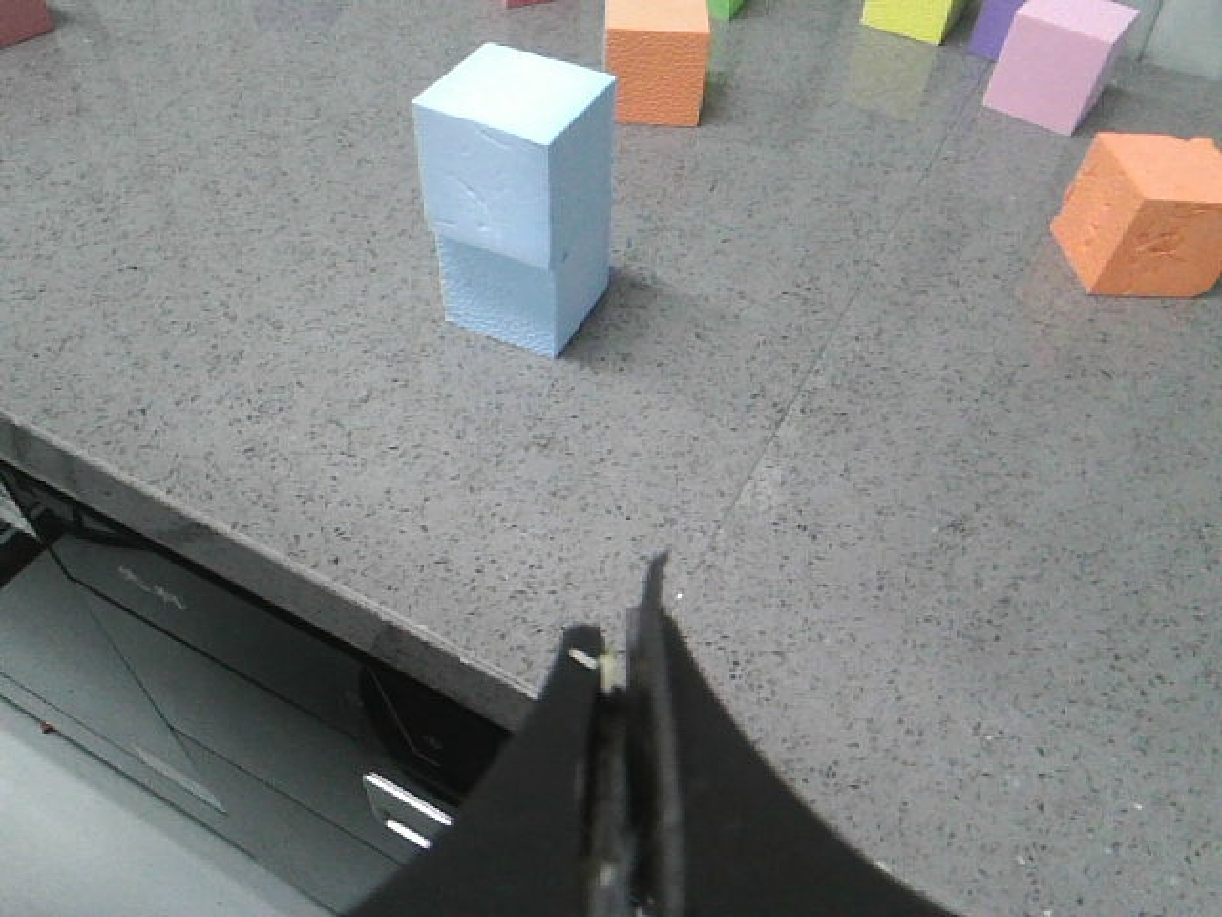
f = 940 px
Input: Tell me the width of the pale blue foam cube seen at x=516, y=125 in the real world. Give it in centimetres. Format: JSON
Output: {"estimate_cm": 8.0}
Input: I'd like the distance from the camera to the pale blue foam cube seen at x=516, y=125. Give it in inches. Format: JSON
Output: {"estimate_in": 14.0}
